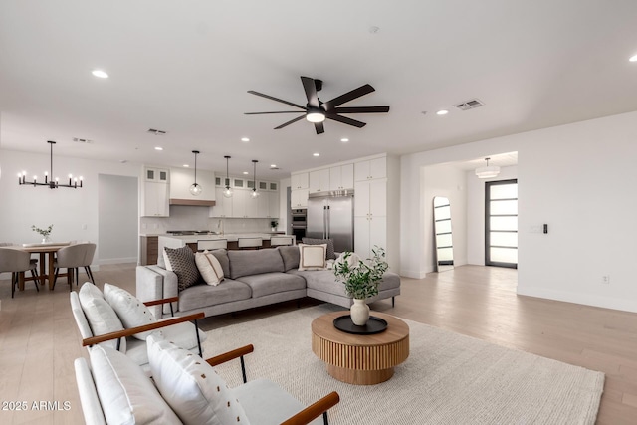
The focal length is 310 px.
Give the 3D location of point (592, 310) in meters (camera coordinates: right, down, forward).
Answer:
(3.82, 1.36, 4.38)

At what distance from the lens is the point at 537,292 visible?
16.7 feet

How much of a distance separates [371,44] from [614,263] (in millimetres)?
4696

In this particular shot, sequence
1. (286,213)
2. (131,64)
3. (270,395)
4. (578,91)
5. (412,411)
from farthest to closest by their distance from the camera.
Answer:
1. (286,213)
2. (578,91)
3. (131,64)
4. (412,411)
5. (270,395)

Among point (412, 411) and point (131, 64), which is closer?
point (412, 411)

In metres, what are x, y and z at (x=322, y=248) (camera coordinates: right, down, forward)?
(0.07, 0.56, 4.93)

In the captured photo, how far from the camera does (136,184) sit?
9.71 m

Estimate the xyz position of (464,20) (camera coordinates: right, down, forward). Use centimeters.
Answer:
(106, -139, 228)

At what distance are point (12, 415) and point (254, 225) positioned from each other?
8.53 meters

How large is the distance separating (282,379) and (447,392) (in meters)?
1.23

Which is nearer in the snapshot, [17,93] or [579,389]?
[579,389]

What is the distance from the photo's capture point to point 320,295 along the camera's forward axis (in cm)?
427

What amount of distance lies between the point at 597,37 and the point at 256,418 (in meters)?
3.54

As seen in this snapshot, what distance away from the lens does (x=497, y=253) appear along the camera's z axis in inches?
328

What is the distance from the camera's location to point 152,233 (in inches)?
323

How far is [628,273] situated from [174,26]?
6145 millimetres

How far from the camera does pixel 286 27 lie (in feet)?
7.75

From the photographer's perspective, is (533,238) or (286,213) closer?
(533,238)

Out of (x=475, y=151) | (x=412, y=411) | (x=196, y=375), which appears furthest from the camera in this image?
(x=475, y=151)

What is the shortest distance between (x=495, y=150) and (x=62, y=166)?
8983 mm

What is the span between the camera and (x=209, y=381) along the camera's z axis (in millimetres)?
1030

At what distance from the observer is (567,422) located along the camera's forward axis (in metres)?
1.96

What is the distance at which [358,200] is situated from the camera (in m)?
7.24
